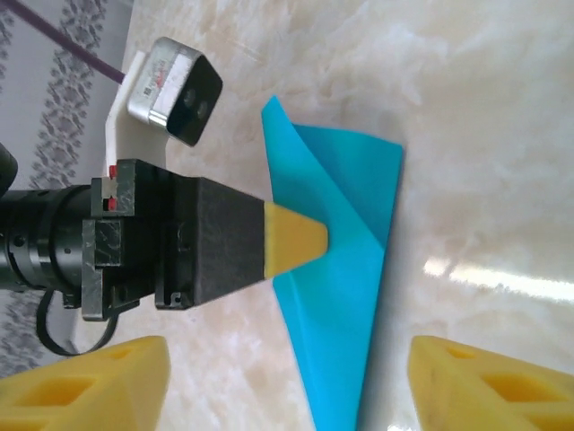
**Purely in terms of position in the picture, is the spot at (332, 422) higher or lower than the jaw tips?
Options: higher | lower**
lower

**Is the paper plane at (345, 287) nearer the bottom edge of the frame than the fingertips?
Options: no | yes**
no

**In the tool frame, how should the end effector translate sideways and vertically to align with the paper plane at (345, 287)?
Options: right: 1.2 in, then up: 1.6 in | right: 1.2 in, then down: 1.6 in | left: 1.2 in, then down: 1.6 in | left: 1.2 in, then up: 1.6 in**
right: 1.2 in, then down: 1.6 in

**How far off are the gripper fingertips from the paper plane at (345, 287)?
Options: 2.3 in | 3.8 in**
3.8 in

